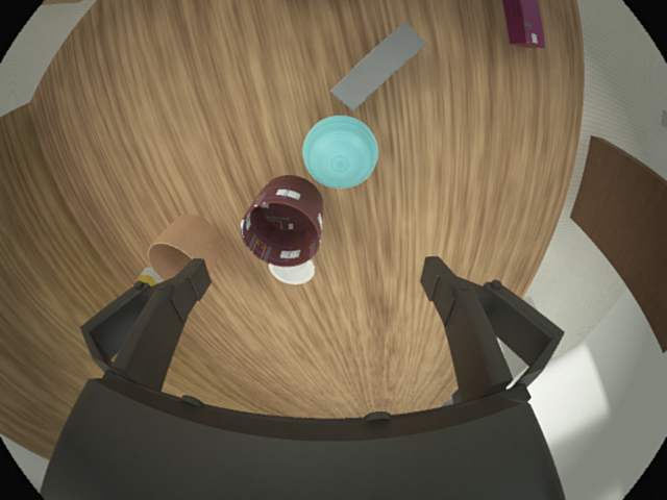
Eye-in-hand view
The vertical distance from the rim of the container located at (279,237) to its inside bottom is 4.9 centimetres.
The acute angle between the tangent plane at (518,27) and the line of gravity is 0 deg.
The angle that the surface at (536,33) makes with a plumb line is 90 deg.
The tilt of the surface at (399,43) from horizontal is 0 deg.
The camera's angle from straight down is 40 deg.
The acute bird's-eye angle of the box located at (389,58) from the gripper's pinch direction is 48 deg.
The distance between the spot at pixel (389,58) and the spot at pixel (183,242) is 22.9 centimetres.
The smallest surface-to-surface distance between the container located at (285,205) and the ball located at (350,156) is 1.7 centimetres.
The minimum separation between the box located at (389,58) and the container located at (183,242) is 18.3 centimetres.
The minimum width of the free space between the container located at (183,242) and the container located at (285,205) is 6.1 centimetres.
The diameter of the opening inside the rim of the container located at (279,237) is 6.2 centimetres.
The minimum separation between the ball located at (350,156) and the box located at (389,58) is 0.5 centimetres.
